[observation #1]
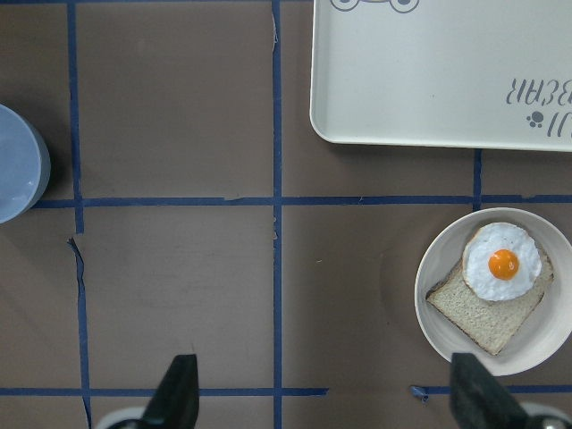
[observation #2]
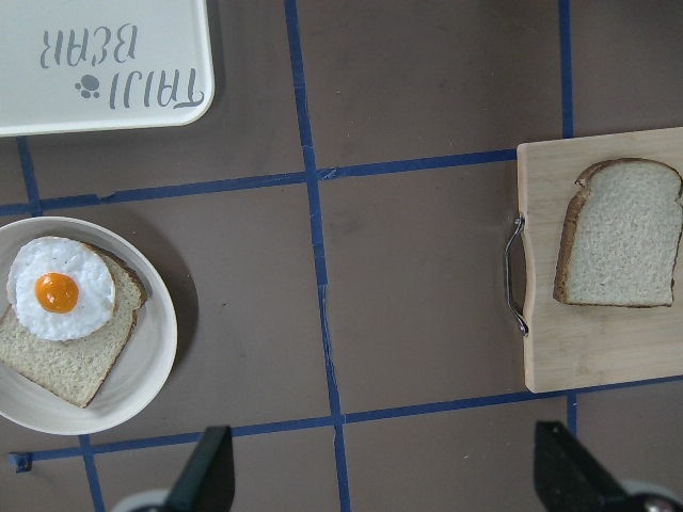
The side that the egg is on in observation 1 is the right.
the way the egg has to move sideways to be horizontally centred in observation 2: right.
